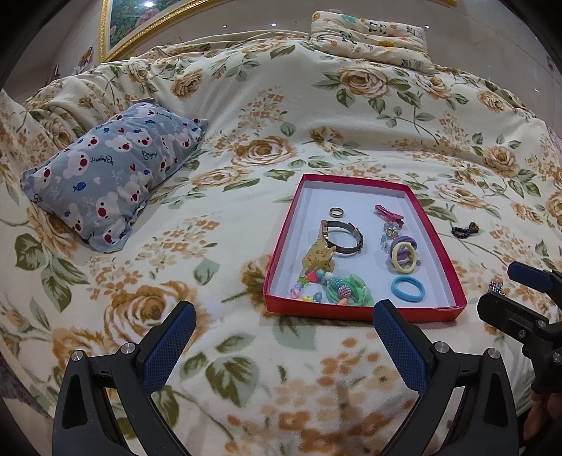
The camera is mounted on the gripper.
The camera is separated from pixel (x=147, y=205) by 48.1 centimeters.
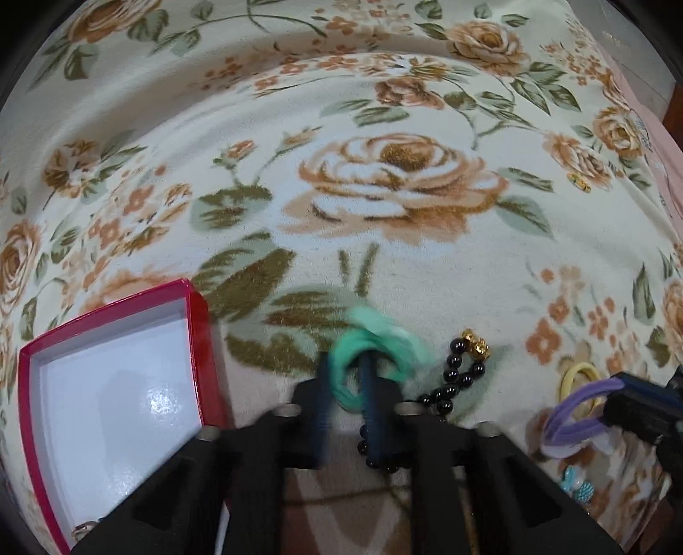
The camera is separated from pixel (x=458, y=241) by 14.4 centimeters.
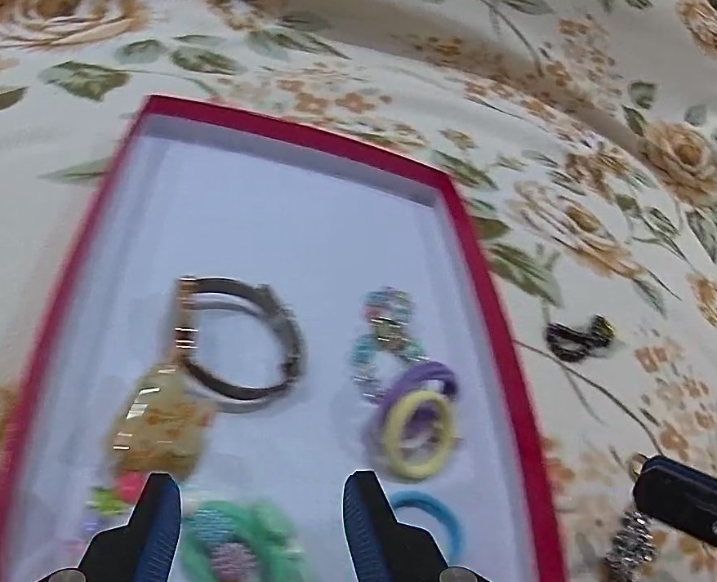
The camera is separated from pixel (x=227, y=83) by 40.6 centimeters.
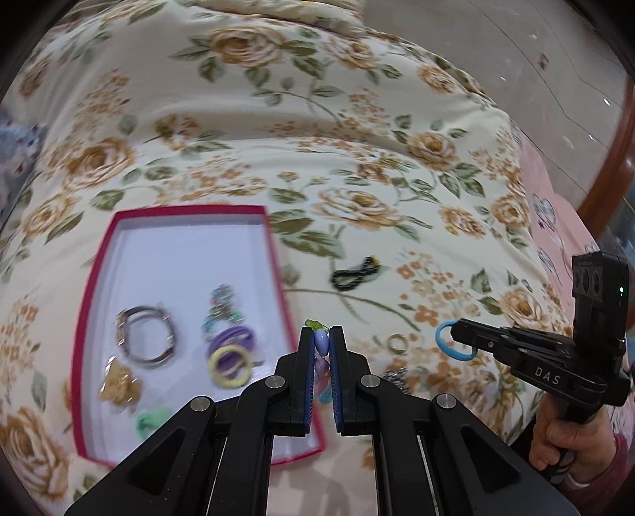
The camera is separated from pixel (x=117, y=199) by 29.5 centimeters.
